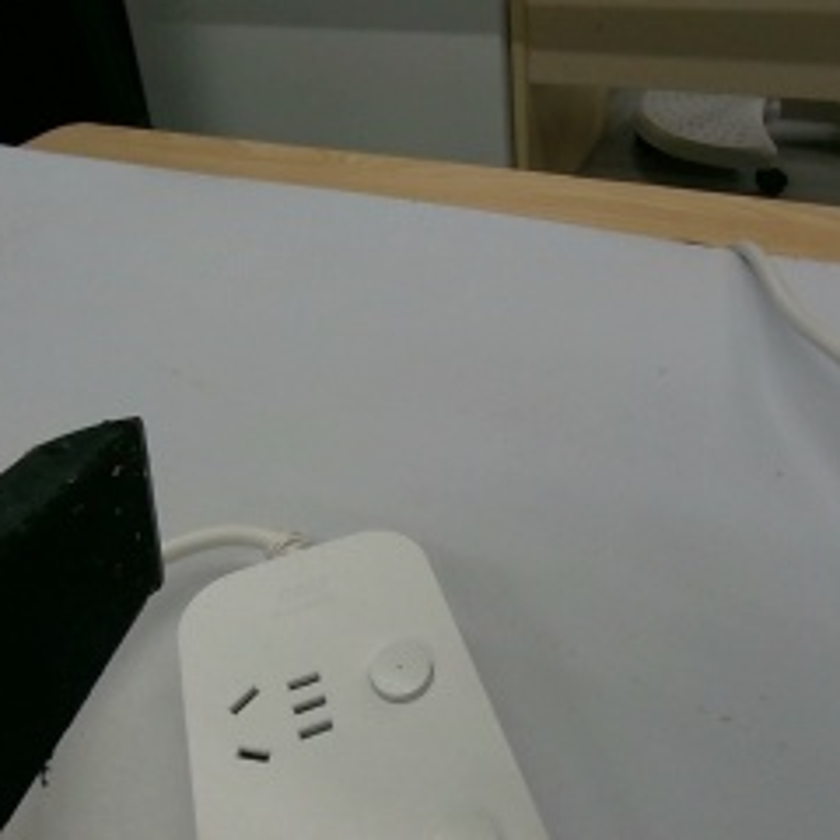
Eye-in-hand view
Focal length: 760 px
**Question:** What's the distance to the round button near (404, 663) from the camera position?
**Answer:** 18 centimeters.

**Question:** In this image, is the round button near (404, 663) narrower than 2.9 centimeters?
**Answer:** Yes.

